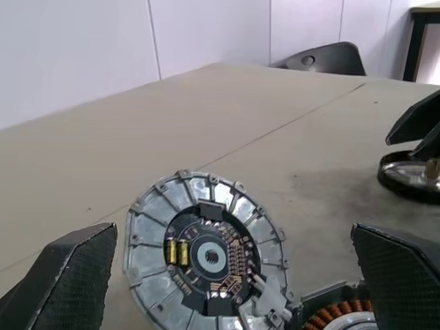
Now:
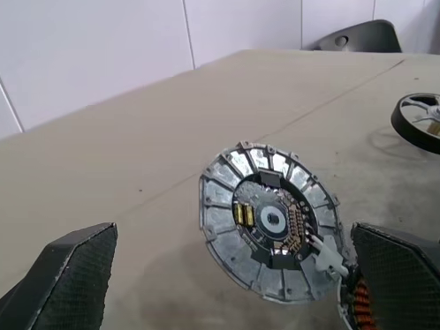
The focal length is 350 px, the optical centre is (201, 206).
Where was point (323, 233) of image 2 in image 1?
[267, 272]
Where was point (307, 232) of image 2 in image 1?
[249, 271]
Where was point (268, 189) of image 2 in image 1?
[208, 222]
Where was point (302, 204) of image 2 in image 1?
[246, 239]
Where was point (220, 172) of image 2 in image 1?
[152, 205]
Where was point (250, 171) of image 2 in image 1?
[188, 203]
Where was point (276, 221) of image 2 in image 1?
[214, 260]
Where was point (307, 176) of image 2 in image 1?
[253, 207]
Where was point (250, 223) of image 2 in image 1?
[184, 263]
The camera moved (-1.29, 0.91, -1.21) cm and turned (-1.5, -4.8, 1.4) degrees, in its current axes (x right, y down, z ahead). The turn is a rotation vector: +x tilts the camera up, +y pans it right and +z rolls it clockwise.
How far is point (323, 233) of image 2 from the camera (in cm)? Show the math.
Same point in image 1: (267, 272)
Lens distortion: small
Without the rotation = (267, 272) rotated by (1.5, 4.8, -1.4) degrees = (299, 262)
Disparity in y = 262 − 233 = 29 px
Pixels from centre = 262 − 206 = 56 px
Depth = (focal length × move down − pixels from centre × move ahead) ÷ disparity = (350 × 0.91 − 56 × (-1.21)) ÷ 29 = (318.5 − (-67.76)) ÷ 29 = 386.26 ÷ 29 = 13.3 cm
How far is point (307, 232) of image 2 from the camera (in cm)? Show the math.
Same point in image 1: (249, 271)
Lens distortion: small
Without the rotation = (249, 271) rotated by (1.5, 4.8, -1.4) degrees = (280, 261)
Disparity in y = 261 − 232 = 29 px
Pixels from centre = 261 − 206 = 55 px
Depth = (focal length × move down − pixels from centre × move ahead) ÷ disparity = (350 × 0.91 − 55 × (-1.21)) ÷ 29 = (318.5 − (-66.55)) ÷ 29 = 385.05 ÷ 29 = 13.3 cm
